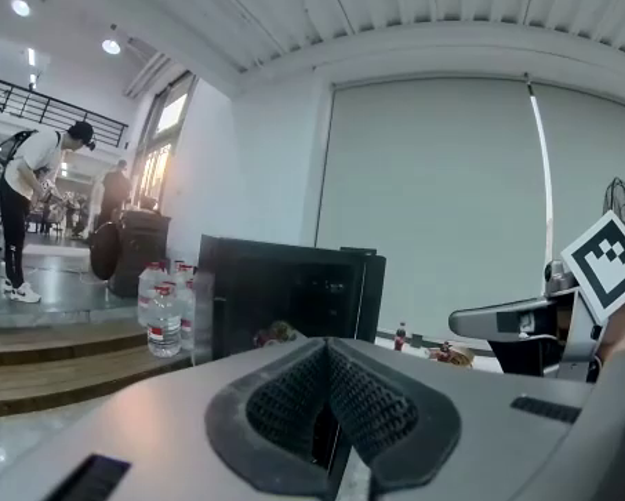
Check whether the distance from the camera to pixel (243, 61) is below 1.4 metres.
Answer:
no
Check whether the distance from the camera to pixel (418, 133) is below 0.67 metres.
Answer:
no
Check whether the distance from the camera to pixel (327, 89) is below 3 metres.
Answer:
yes
